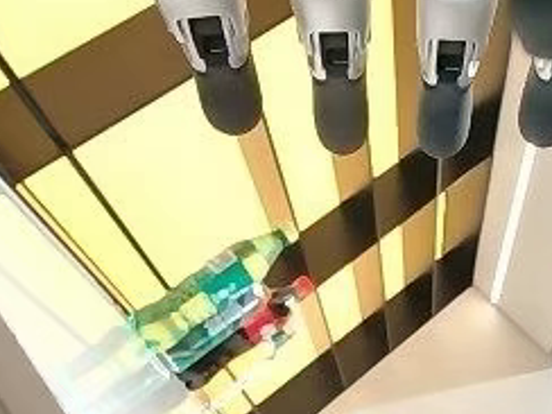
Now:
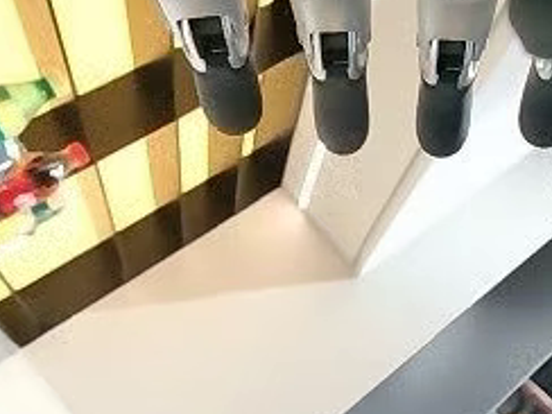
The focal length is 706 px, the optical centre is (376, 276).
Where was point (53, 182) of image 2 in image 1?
[287, 311]
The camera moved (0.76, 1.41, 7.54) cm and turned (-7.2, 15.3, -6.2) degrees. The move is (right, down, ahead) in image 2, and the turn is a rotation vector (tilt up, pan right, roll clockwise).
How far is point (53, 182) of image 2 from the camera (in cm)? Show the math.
Same point in image 1: (287, 311)
Lens distortion: small
Without the rotation = (287, 311) rotated by (7.2, -15.3, 6.2) degrees = (85, 200)
Shift in x = 85 - 53 = 32 px
Pixels from centre = 85 - 376 = -291 px
Depth = (focal length · move right - pixels from centre · move ahead) / shift = (706 · 0.76 - (-291) · 7.54) / 32 = (536.56 - (-2194.14)) / 32 = 2730.7 / 32 = 85.3 cm
